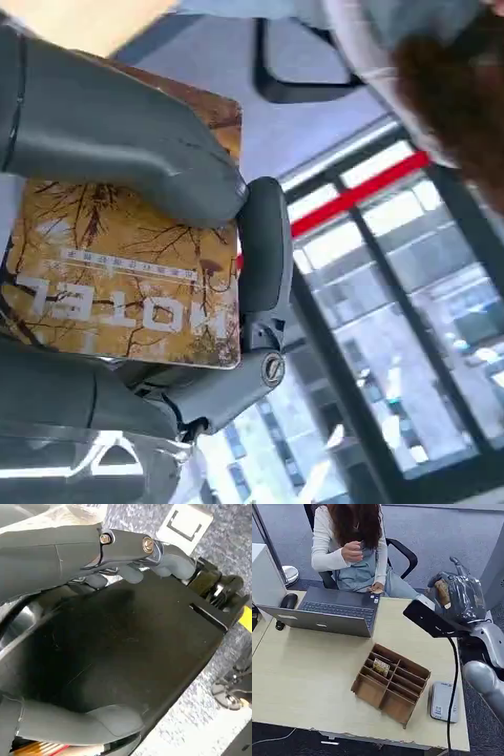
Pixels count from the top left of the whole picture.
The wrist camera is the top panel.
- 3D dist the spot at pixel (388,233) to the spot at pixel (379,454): 1.61 m
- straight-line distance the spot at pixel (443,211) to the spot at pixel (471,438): 1.59 m
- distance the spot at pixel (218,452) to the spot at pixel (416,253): 2.28 m
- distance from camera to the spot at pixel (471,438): 3.15 m
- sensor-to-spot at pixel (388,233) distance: 3.42 m
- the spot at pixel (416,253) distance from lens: 3.35 m
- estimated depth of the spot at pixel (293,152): 3.24 m
